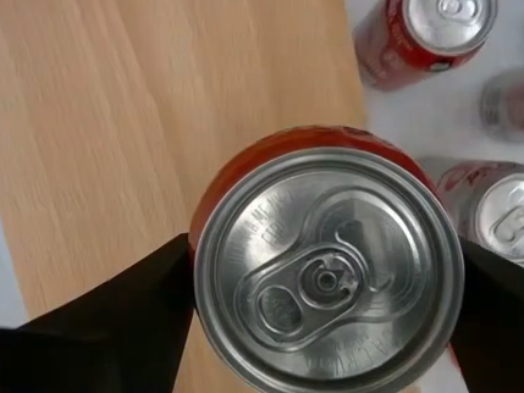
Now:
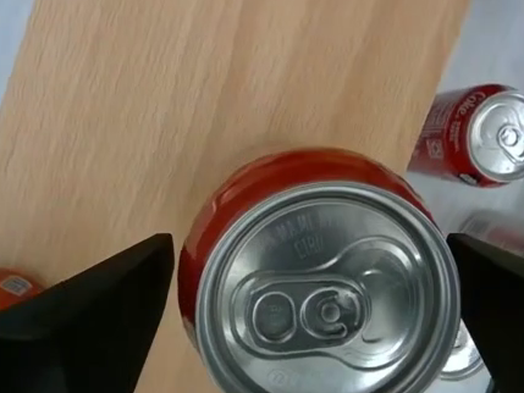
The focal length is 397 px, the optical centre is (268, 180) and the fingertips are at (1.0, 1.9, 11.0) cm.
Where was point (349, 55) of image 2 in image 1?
[251, 37]
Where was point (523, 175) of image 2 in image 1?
[487, 30]
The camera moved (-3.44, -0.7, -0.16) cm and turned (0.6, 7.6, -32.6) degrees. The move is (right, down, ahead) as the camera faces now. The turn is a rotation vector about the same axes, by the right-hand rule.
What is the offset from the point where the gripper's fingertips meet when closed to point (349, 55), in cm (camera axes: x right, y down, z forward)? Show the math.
Same point in image 1: (251, 37)
Lens distortion: small
Corrected for the turn = (251, 37) rotated by (-0.6, -7.6, 32.6) degrees = (280, 40)
Parallax in x = 280 - 349 = -69 px
Pixels from centre = 280 - 268 = 12 px
Depth = (focal length * move right - pixels from centre * move ahead) / parallax = (397 * (-3.44) - 12 * (-0.16)) / (-69) = (-1365.68 - (-1.92)) / (-69) = -1363.76 / (-69) = 19.8 cm
Right of the camera = (x - centre x) * depth / focal length = (349 - 268) * 19.8 / 397 = 4.0 cm
Down from the camera = (y - centre y) * depth / focal length = (55 - 180) * 19.8 / 397 = -6.2 cm
From the fingertips = (right, down, depth) - fingertips = (4.0, -6.2, 19.8) - (1.0, 1.9, 11.0) = (3.0, -8.1, 8.8) cm
Between the fingers? no
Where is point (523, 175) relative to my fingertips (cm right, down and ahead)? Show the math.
Same point in image 1: (487, 30)
Lens distortion: small
Corrected for the turn = (487, 30) rotated by (-0.6, -7.6, 32.6) degrees = (465, 162)
Parallax in x = 465 - 523 = -58 px
Pixels from centre = 465 - 268 = 197 px
Depth = (focal length * move right - pixels from centre * move ahead) / parallax = (397 * (-3.44) - 197 * (-0.16)) / (-58) = (-1365.68 - (-31.52)) / (-58) = -1334.16 / (-58) = 23.0 cm
Right of the camera ≈ 14.9 cm
Down from the camera ≈ -0.3 cm
From the fingertips = (right, down, depth) - fingertips = (14.9, -0.3, 23.0) - (1.0, 1.9, 11.0) = (13.9, -2.2, 12.0) cm
Between the fingers? no
